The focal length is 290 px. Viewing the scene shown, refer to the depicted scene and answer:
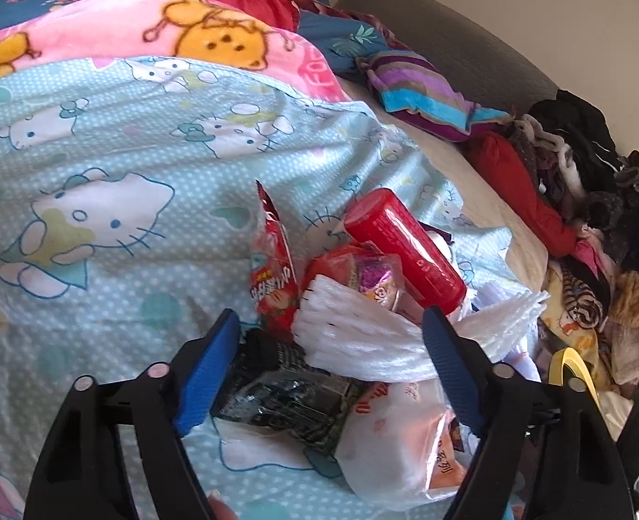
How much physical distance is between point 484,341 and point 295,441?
0.104m

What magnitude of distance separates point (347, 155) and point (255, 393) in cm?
27.6

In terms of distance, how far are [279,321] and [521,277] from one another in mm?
482

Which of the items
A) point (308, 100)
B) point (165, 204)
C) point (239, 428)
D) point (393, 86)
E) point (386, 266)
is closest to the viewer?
point (239, 428)

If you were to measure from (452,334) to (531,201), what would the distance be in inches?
34.52

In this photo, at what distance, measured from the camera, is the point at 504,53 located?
1.000 meters

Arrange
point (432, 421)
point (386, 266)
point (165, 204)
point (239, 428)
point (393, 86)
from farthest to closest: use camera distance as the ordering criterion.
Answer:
point (393, 86), point (165, 204), point (386, 266), point (239, 428), point (432, 421)

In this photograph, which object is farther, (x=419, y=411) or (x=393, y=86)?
(x=393, y=86)

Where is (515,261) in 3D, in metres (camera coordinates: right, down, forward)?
(0.374, 0.008, 0.455)

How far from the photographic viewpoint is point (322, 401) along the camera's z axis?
4.77 inches

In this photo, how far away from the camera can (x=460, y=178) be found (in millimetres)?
585

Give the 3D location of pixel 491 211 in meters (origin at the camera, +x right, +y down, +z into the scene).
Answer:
(0.396, -0.108, 0.566)

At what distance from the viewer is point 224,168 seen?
20.6 centimetres

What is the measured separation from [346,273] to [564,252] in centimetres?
100.9

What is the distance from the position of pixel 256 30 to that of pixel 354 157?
0.857ft

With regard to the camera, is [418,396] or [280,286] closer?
[418,396]

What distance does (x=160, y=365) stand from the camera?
0.240ft

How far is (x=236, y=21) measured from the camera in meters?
0.295

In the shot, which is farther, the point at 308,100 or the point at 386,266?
the point at 308,100

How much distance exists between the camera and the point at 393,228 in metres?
0.148

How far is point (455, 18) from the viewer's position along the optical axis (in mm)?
1091

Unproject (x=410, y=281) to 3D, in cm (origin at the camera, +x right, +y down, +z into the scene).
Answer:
(5.4, 1.3, 16.4)

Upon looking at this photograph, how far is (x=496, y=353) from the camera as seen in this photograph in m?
0.120
